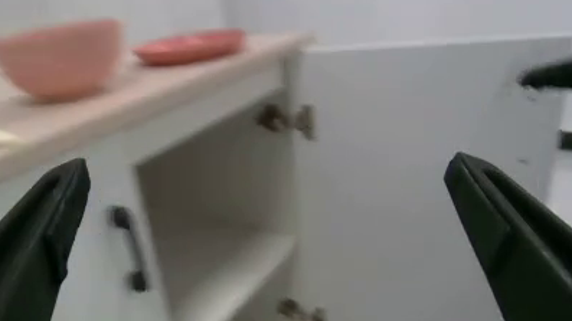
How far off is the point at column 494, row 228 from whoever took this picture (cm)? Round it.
Somewhere near 11 cm.

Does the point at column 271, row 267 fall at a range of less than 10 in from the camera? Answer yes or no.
no

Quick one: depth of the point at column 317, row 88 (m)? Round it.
The camera is 0.83 m from the point at column 317, row 88.

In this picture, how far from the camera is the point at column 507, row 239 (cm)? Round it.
It's 11 cm away.

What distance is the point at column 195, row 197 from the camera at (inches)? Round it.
I'd say 41 in.

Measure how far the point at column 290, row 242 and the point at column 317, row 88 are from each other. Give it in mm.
About 316 mm, straight-line.

